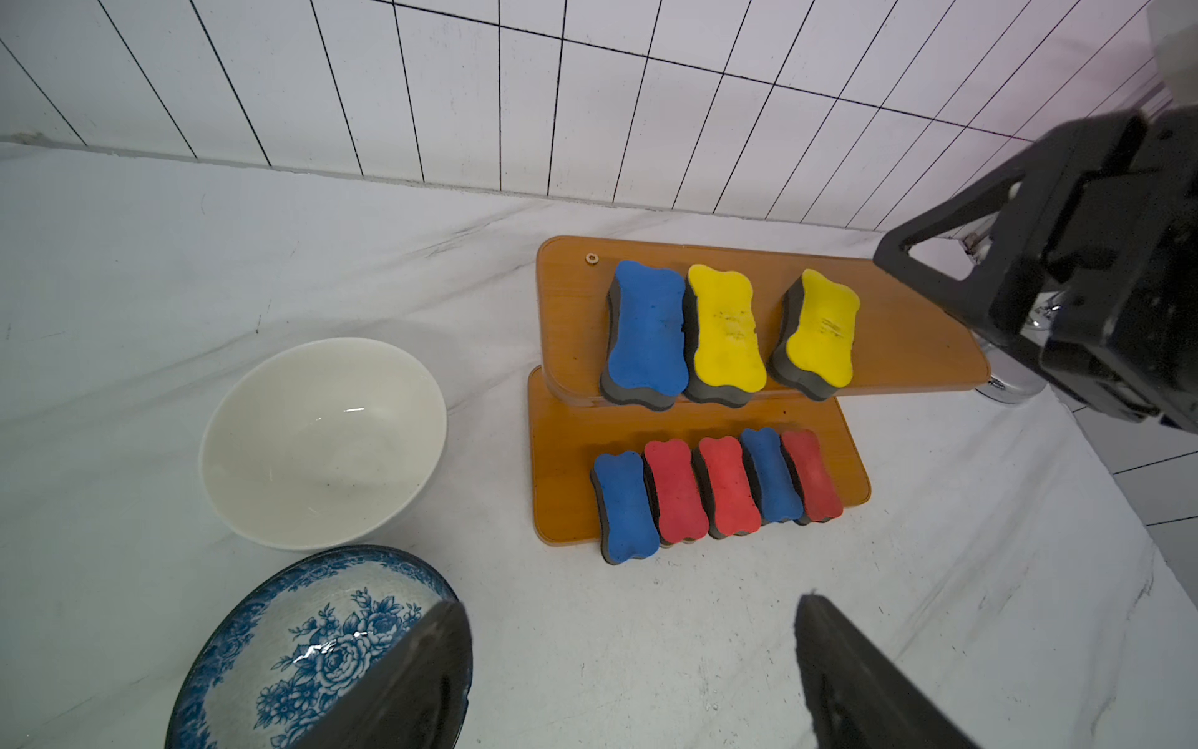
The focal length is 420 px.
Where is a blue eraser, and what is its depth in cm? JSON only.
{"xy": [629, 539], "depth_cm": 27.8}
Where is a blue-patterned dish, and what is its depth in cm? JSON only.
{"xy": [318, 622], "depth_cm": 22.7}
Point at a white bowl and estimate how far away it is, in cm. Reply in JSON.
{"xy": [322, 445], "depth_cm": 27.7}
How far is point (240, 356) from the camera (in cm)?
29.8
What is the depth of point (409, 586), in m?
0.234
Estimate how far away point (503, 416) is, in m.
0.326
